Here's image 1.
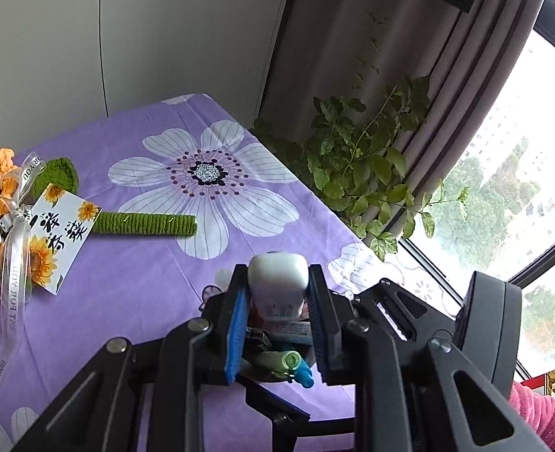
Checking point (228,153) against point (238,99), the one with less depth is point (228,153).
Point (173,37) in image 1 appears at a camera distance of 514 millimetres.
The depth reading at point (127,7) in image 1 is 372 millimetres.
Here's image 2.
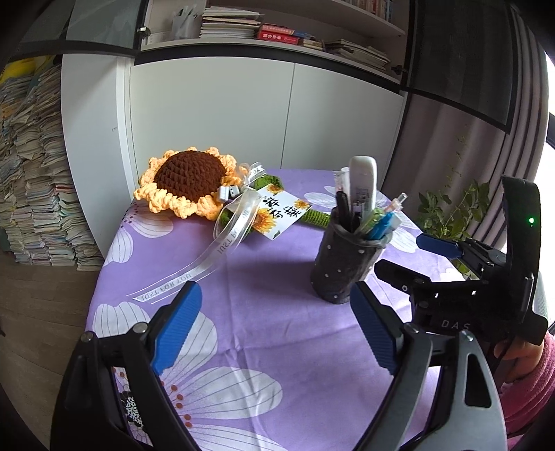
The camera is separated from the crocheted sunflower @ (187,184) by 308 millimetres.
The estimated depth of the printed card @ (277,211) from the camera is 324 millimetres.
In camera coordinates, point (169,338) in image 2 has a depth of 70 millimetres.
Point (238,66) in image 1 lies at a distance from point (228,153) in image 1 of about 504 millimetres.
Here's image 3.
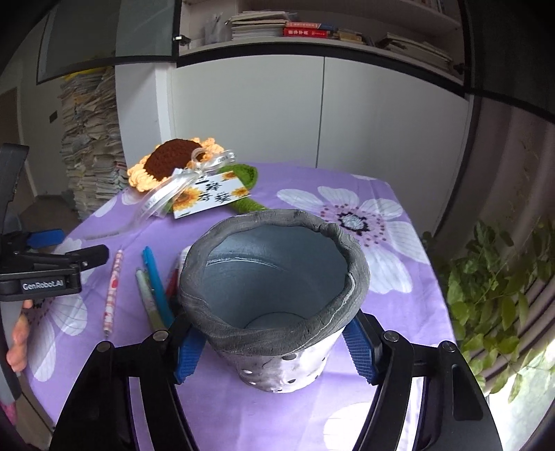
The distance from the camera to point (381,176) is 640 millimetres.
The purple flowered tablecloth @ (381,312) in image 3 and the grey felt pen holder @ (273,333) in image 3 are 162 millimetres apart.
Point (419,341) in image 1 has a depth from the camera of 147 millimetres.
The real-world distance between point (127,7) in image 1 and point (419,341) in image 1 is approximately 706 millimetres.
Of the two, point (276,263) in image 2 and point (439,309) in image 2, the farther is point (276,263) in image 2.
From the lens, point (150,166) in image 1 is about 339 millimetres away.
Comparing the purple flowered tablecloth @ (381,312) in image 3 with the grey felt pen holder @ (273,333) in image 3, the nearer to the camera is the grey felt pen holder.
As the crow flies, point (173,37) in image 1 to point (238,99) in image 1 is 351 millimetres.
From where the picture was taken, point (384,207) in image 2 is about 451 millimetres away.
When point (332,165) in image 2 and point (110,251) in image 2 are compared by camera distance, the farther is point (332,165) in image 2.
